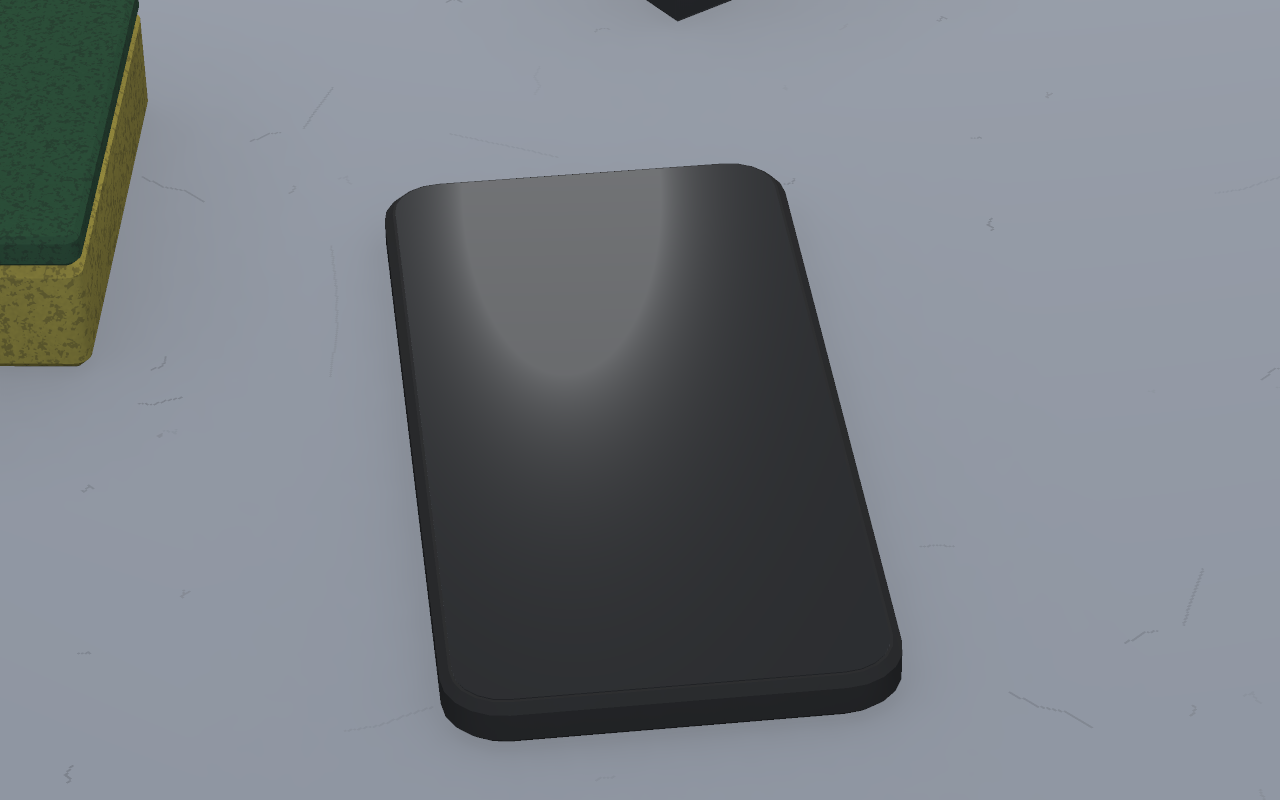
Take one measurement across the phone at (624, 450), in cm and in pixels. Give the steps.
True size ≈ 7.3 cm
Endpoints: (414, 475), (845, 424)
Apparent size = √((845 − 414)² + (475 − 424)²) = 434 px
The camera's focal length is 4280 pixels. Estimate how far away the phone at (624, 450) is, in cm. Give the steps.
Distance from the camera = focal length × true size / apparent size = 4280 × 7.3 / 434 = 72.0 cm
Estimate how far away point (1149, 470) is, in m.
0.724
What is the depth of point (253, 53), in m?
0.838
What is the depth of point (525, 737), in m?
0.666
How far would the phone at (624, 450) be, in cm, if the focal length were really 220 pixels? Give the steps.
Distance from the camera = focal length × true size / apparent size = 220 × 7.3 / 434 = 3.7 cm
